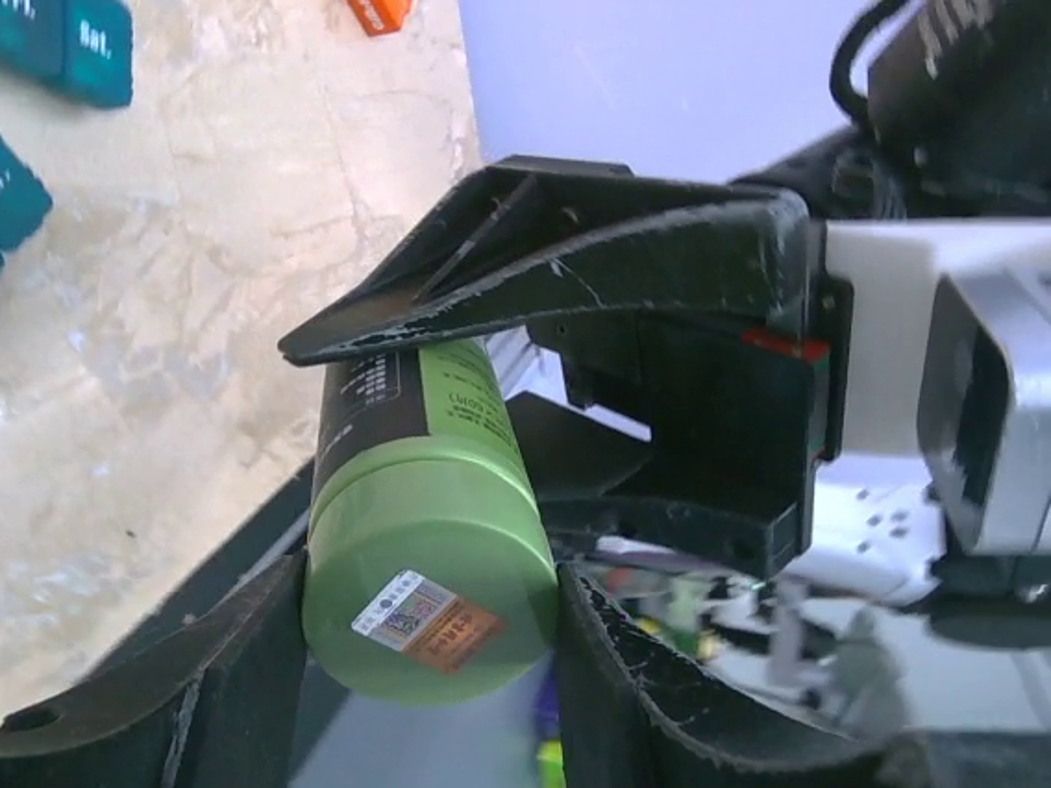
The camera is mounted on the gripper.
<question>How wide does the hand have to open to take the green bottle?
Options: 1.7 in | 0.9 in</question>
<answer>1.7 in</answer>
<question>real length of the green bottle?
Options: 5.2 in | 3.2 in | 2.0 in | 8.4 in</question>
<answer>3.2 in</answer>
